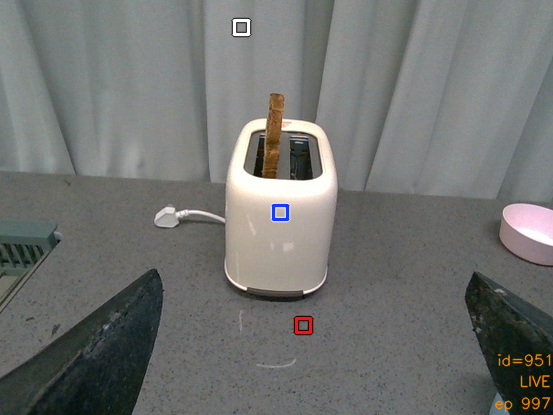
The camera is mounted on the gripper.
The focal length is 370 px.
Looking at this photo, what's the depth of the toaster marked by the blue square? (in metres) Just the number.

0.387

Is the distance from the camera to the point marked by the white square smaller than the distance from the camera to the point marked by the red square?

nope

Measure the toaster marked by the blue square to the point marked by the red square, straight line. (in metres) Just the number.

0.142

